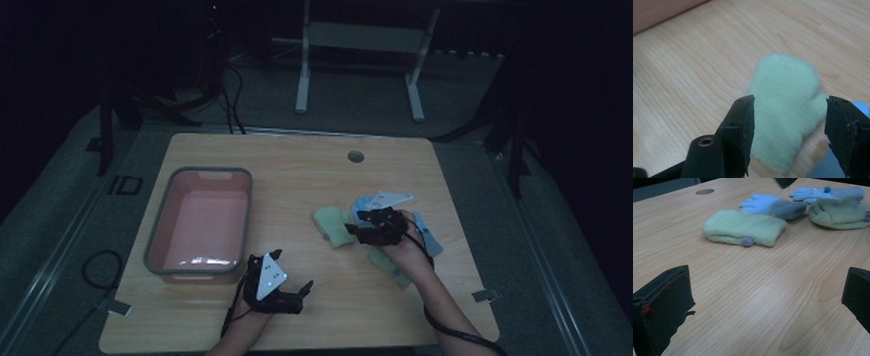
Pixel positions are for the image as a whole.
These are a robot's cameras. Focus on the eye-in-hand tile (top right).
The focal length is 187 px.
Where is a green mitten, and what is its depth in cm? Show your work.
Location: (784, 111)
Edges: (749, 88), (811, 131)
Size in pixels = √((811 − 749)² + (131 − 88)²) = 75 px
Actual size ≈ 7.3 cm
Depth = focal length × actual size ÷ size in pixels = 187 × 7.3 ÷ 75 = 18.2 cm
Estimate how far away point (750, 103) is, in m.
0.095
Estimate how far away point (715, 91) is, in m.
0.202
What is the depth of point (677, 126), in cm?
18.1
